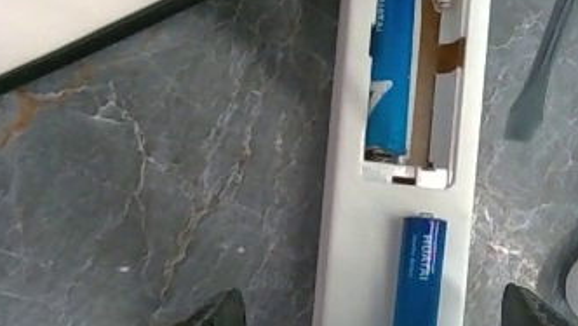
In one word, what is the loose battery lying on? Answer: Remote
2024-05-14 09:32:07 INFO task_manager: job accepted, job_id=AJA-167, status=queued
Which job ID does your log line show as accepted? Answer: The accepted job ID is AJA-167.
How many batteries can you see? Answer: Two
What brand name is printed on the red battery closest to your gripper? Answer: It's blue, and says HUATAI
How far apart are the fingertips and the white remote control at [397, 236]? Answer: The fingertips are 2.2 centimeters from the white remote control at [397, 236].
